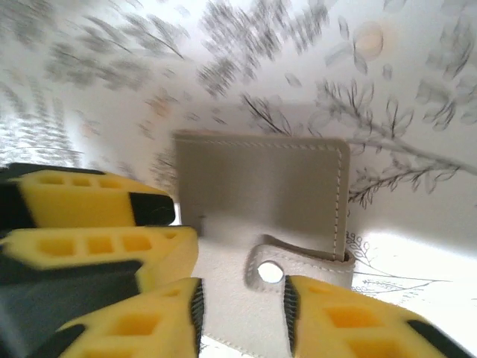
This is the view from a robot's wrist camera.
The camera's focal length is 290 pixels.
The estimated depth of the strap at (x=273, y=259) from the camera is eleven centimetres.
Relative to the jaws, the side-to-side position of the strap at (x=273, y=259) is one centimetre to the right.
